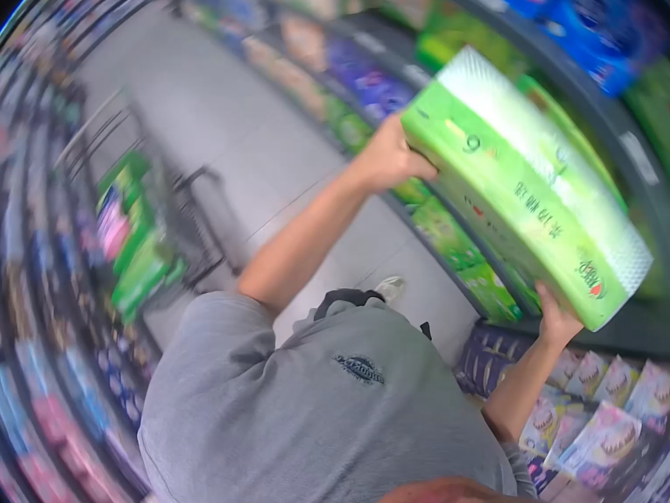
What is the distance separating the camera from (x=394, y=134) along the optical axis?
252 mm

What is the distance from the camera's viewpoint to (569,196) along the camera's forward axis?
0.507ft

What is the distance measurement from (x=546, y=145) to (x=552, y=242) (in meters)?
0.08

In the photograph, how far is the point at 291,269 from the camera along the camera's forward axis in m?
0.32

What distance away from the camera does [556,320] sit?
22.8 cm

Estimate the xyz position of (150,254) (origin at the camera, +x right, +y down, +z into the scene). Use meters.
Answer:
(-0.607, 0.005, 0.745)

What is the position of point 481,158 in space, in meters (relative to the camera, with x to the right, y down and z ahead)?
(0.114, -0.074, 0.183)

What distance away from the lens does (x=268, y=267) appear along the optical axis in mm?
318

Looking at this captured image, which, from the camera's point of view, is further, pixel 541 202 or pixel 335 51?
pixel 335 51

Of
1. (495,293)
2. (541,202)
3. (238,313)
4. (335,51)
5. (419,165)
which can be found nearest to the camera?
(541,202)

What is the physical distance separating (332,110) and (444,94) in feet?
4.19

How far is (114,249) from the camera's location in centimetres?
79.6

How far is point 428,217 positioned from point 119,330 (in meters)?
1.74

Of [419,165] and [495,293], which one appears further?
[495,293]

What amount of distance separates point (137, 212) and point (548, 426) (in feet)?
5.04

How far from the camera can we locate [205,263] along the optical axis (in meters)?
0.99

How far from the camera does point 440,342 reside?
59.17 inches

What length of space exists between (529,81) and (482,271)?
788mm

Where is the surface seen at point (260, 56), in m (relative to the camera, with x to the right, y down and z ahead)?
(-0.483, -1.220, 1.342)

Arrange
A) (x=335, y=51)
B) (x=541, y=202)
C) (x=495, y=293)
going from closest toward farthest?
(x=541, y=202), (x=335, y=51), (x=495, y=293)

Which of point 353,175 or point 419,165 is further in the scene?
point 353,175

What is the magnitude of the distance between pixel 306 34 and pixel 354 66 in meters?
0.31

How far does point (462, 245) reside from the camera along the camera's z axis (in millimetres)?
1054
